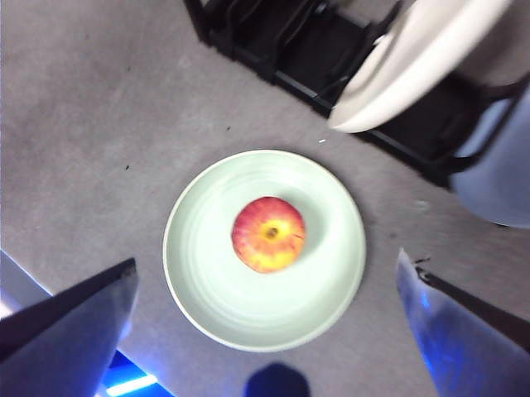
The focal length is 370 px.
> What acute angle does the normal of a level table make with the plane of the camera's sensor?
77°.
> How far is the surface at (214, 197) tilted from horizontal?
30°.
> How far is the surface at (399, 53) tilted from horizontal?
61°.
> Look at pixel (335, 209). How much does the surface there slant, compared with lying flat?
38°.
